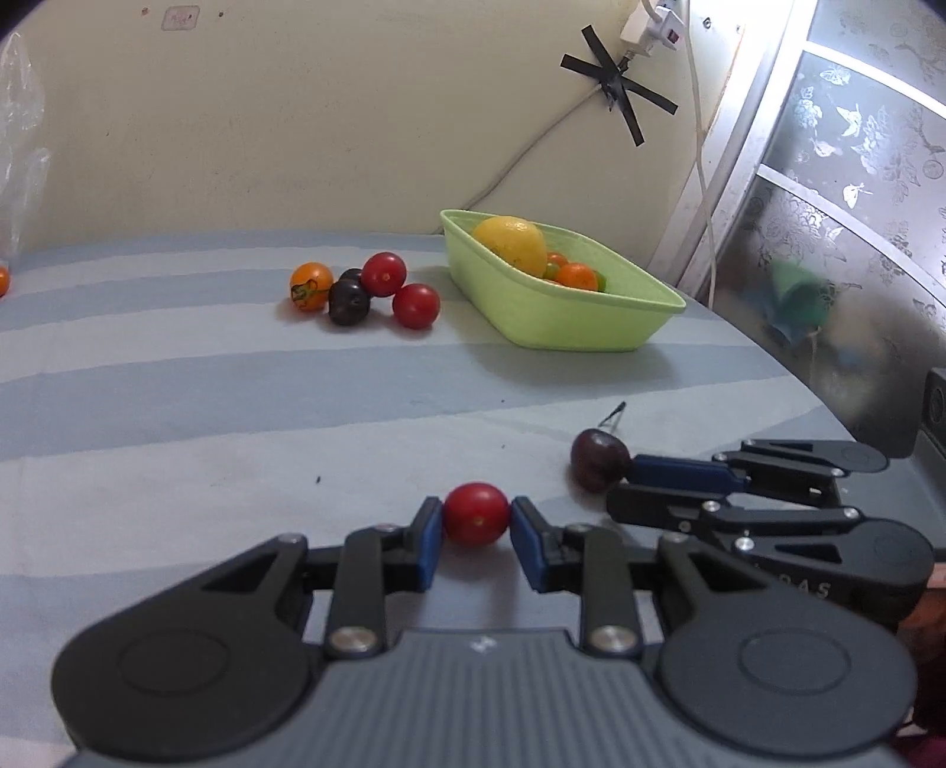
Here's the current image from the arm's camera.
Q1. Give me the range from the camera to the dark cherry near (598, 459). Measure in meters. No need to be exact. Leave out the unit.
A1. 0.19

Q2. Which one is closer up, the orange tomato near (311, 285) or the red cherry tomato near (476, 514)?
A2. red cherry tomato

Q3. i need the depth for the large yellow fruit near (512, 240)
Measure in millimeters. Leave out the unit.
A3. 304

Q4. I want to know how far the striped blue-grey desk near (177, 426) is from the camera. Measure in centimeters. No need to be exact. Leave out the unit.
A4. 16

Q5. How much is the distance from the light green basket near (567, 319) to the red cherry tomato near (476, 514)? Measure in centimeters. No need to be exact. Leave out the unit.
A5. 17

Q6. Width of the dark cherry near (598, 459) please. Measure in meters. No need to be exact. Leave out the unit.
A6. 0.03

